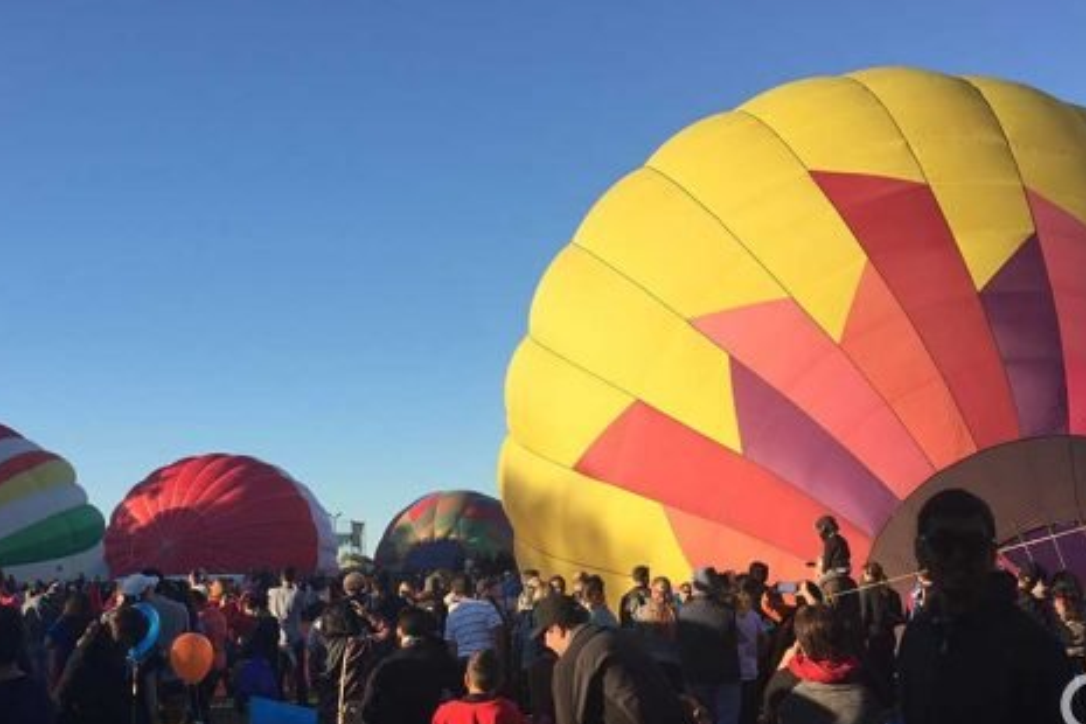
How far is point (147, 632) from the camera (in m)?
6.668
